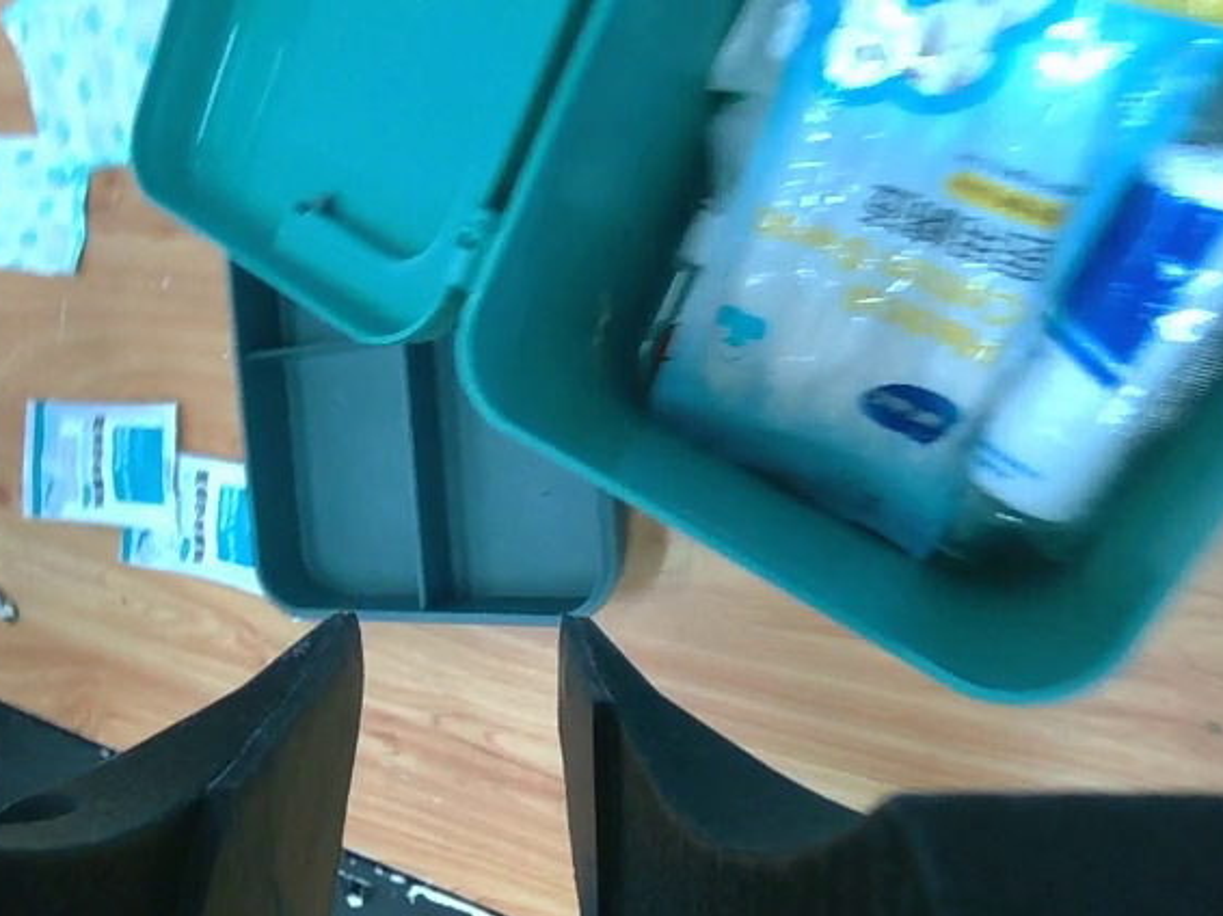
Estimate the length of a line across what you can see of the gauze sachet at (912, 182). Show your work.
Actual size: about 7.7 cm
Edge pixels: (778, 100), (1057, 270)
Size in the image = sqrt((1057 - 778)^2 + (270 - 100)^2) = 327 px
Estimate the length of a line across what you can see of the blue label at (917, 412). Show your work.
Actual size: about 2.2 cm
Edge pixels: (872, 390), (949, 429)
Size in the image = sqrt((949 - 872)^2 + (429 - 390)^2) = 86 px
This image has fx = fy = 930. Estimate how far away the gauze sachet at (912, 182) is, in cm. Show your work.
Depth = focal length * actual size / size in the image = 930 * 7.7 / 327 = 21.9 cm
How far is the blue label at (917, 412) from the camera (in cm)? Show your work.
Depth = focal length * actual size / size in the image = 930 * 2.2 / 86 = 23.8 cm
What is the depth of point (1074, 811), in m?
0.03
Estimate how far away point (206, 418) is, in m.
0.42
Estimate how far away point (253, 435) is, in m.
0.38
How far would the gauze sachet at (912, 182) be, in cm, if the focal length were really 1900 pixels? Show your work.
Depth = focal length * actual size / size in the image = 1900 * 7.7 / 327 = 44.7 cm
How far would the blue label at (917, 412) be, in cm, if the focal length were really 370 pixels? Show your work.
Depth = focal length * actual size / size in the image = 370 * 2.2 / 86 = 9.5 cm
